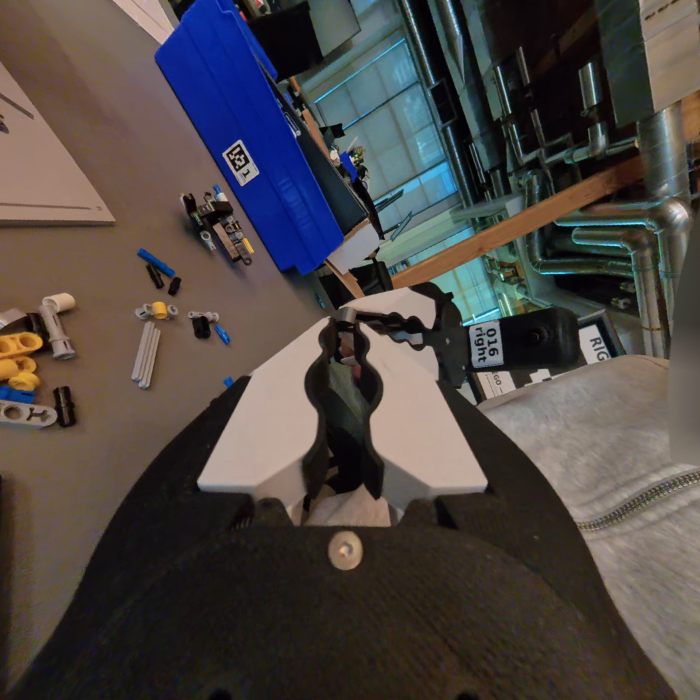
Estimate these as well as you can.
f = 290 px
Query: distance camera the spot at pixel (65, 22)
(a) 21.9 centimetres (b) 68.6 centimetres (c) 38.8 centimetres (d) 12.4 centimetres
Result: a
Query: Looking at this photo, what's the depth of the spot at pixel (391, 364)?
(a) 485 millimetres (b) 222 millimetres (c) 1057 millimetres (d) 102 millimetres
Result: d
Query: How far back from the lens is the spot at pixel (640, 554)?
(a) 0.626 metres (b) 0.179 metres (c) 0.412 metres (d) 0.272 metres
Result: b
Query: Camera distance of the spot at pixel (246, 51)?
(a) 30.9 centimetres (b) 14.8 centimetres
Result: a
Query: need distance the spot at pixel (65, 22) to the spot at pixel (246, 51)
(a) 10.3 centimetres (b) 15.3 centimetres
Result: b
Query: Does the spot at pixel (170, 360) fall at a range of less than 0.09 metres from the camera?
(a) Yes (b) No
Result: b
